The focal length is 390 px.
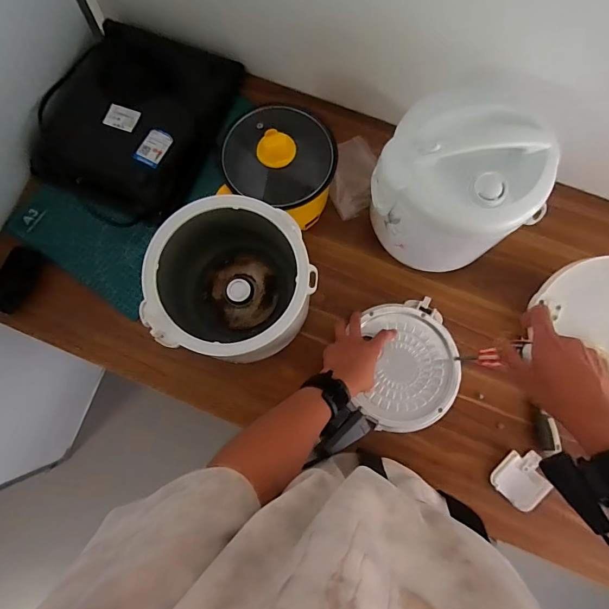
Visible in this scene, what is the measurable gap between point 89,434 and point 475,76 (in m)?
1.592

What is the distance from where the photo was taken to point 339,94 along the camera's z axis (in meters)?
0.726

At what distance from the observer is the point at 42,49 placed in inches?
25.25

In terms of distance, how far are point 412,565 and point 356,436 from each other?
19.7cm

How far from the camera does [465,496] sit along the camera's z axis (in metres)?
0.590

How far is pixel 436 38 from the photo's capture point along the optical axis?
67.5 centimetres

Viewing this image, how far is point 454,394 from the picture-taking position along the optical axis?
0.623 meters

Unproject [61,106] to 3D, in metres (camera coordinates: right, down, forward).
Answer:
(-0.416, -0.340, 0.666)

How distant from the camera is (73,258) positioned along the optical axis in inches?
26.77

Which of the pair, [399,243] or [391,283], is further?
[391,283]

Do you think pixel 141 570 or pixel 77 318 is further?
pixel 77 318

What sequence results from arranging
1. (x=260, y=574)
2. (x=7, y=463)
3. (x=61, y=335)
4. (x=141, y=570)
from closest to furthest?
1. (x=141, y=570)
2. (x=260, y=574)
3. (x=61, y=335)
4. (x=7, y=463)

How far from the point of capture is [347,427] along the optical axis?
0.475 m

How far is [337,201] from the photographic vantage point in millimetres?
697

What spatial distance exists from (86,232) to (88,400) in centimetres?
91.2

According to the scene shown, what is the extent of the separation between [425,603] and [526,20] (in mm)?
815

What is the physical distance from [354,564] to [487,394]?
1.558 feet

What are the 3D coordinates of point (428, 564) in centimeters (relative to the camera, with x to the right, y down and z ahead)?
(9.2, 19.3, 29.0)

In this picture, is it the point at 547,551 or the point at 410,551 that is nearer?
the point at 410,551

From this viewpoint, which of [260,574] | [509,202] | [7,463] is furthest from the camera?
[7,463]

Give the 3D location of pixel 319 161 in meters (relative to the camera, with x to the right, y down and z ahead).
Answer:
(0.026, -0.252, 0.685)

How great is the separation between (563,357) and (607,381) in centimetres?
4.2

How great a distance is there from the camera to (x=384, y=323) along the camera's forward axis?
2.089ft
